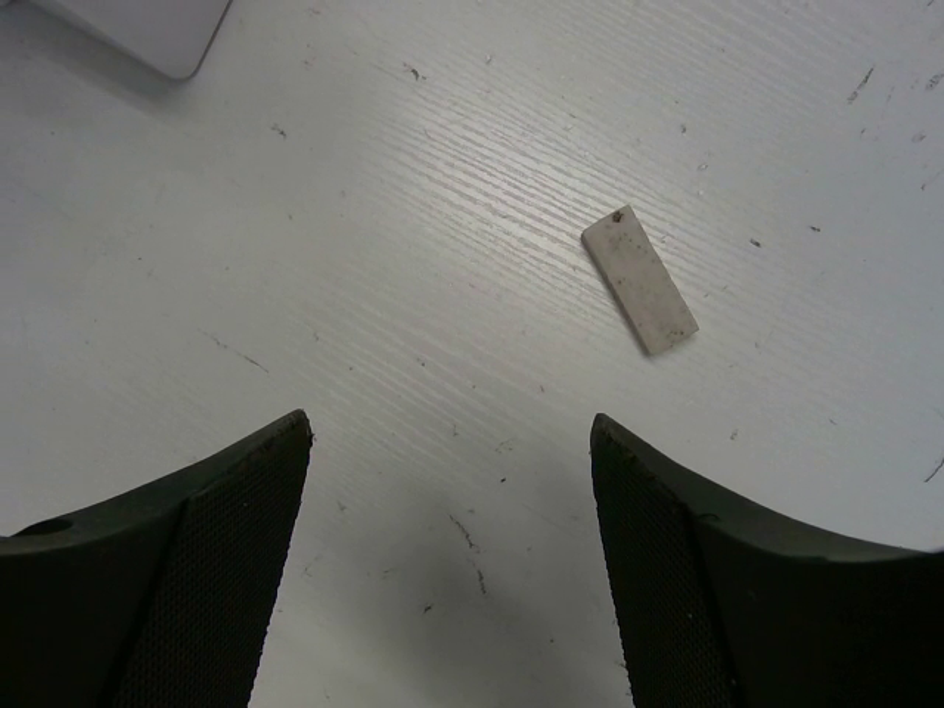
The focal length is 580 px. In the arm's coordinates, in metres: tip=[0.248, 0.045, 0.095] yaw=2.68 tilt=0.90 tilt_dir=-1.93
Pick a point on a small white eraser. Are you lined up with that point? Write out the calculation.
Small white eraser: pixel (617, 244)
Spot straight below the gripper: (484, 405)
Offset right in the image ~ 0.051 m
Offset up in the image ~ 0.061 m
Image right, in the arm's axes = (cos(yaw), sin(yaw)) = (cos(2.68), sin(2.68)) = (-0.895, 0.445)
Image up, in the arm's axes = (-sin(yaw), cos(yaw)) = (-0.445, -0.895)
Move = offset right * image right + offset up * image up = 0.051 * (-0.895, 0.445) + 0.061 * (-0.445, -0.895) = (-0.073, -0.032) m
Goal = tip + move = (0.248, 0.045) + (-0.073, -0.032) = (0.175, 0.013) m
Length of the move = sqrt((-0.073)**2 + (-0.032)**2) = 0.080 m
Lined up (within 0.02 m)? 0.080 >= 0.02, so no
